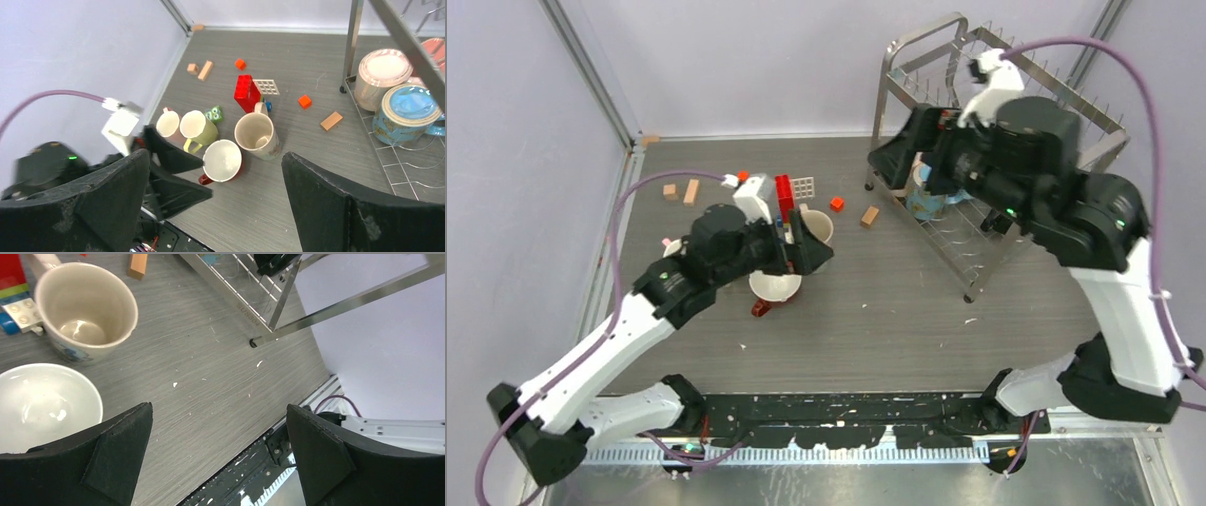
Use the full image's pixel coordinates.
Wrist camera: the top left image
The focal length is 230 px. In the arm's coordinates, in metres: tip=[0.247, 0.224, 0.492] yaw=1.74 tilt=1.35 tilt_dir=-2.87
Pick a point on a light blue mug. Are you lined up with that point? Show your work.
Light blue mug: pixel (407, 107)
Going straight down, the gripper lands at: (300, 215)
Offset right in the image ~ 0.218 m
Offset up in the image ~ 0.152 m
Image right, in the arm's axes = (cos(yaw), sin(yaw)) = (cos(1.74), sin(1.74)) = (-0.168, 0.986)
Image up, in the arm's axes = (-sin(yaw), cos(yaw)) = (-0.986, -0.168)
Move = offset right * image right + offset up * image up = 0.218 * (-0.168, 0.986) + 0.152 * (-0.986, -0.168) = (-0.186, 0.189) m
New position = tip + move = (0.247, 0.224) + (-0.186, 0.189) = (0.061, 0.413) m
Distance to move = sqrt((-0.186)**2 + 0.189**2) = 0.265 m
Lined up (within 0.02 m)? 0.265 >= 0.02, so no
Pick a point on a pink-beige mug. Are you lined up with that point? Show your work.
Pink-beige mug: pixel (380, 70)
Going straight down, the gripper lands at: (300, 215)
Offset right in the image ~ 0.200 m
Offset up in the image ~ 0.233 m
Image right, in the arm's axes = (cos(yaw), sin(yaw)) = (cos(1.74), sin(1.74)) = (-0.168, 0.986)
Image up, in the arm's axes = (-sin(yaw), cos(yaw)) = (-0.986, -0.168)
Move = offset right * image right + offset up * image up = 0.200 * (-0.168, 0.986) + 0.233 * (-0.986, -0.168) = (-0.263, 0.158) m
New position = tip + move = (0.247, 0.224) + (-0.263, 0.158) = (-0.016, 0.382) m
Distance to move = sqrt((-0.263)**2 + 0.158**2) = 0.307 m
Lined up (within 0.02 m)? 0.307 >= 0.02, so no
